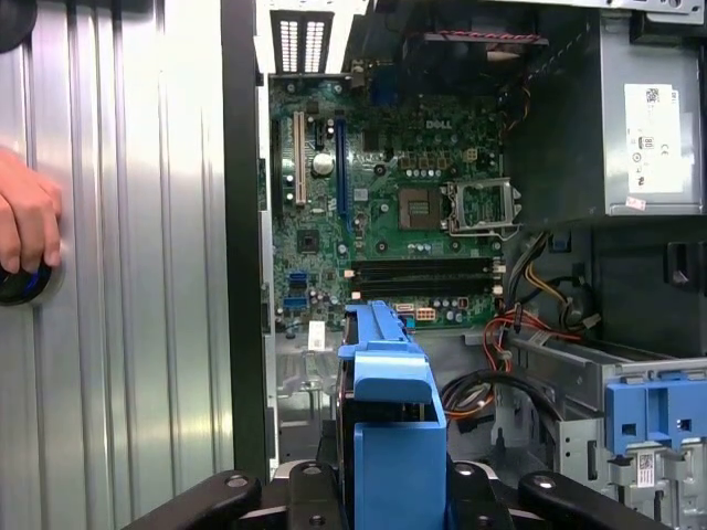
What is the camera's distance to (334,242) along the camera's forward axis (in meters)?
0.422

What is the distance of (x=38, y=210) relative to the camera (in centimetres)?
36.1

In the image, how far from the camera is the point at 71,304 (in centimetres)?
40.9

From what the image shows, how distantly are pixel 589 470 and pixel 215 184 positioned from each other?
0.394 meters

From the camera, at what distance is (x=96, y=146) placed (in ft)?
1.350

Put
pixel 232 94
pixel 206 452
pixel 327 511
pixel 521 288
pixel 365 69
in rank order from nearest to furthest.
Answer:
1. pixel 327 511
2. pixel 232 94
3. pixel 365 69
4. pixel 206 452
5. pixel 521 288

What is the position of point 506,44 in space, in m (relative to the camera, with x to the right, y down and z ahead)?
(0.106, -0.157, 0.300)

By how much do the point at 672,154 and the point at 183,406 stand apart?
46.5 centimetres

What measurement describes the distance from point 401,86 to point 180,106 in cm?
21.5

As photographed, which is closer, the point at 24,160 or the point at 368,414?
the point at 368,414

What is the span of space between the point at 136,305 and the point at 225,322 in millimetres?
86

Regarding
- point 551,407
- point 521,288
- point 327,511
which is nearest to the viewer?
point 327,511

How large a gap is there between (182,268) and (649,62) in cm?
42.1

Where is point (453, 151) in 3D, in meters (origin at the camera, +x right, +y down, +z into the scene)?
(0.100, -0.119, 0.437)

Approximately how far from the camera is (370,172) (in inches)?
16.80

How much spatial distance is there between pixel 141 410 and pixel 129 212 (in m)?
0.191

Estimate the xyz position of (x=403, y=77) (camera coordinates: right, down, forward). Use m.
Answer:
(0.041, -0.159, 0.358)

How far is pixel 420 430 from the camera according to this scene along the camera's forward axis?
10.3 centimetres

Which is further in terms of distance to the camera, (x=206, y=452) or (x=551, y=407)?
(x=206, y=452)

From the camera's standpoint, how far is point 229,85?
0.257m

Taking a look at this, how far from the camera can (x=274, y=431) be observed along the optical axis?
0.267 metres

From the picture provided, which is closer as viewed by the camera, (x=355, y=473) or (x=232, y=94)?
(x=355, y=473)

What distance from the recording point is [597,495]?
0.098 metres
